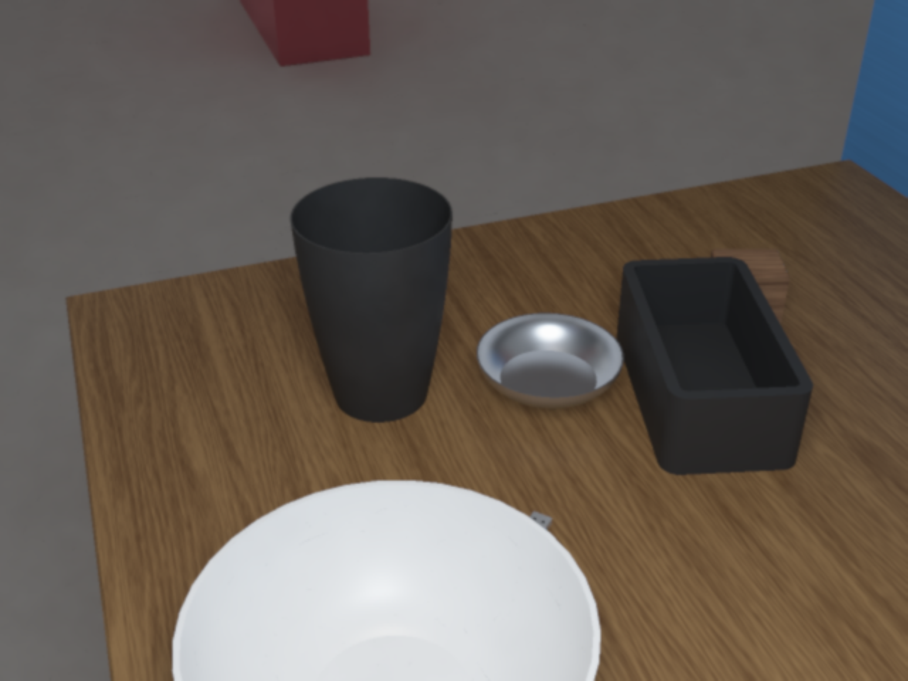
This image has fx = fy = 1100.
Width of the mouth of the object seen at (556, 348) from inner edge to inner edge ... 9.6 centimeters
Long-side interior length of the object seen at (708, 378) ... 14.6 centimeters
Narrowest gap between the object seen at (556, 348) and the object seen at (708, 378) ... 0.8 centimeters
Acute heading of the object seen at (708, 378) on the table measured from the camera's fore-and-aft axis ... 4°
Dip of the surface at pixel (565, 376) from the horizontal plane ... 0°
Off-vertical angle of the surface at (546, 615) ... 36°
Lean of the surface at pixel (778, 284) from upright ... 1°
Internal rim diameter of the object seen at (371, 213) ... 9.6 centimeters
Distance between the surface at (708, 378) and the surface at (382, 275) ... 24.9 centimeters
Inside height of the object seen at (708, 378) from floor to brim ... 5.1 centimeters
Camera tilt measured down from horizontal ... 35°
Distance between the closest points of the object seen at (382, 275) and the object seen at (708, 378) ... 12.8 centimeters
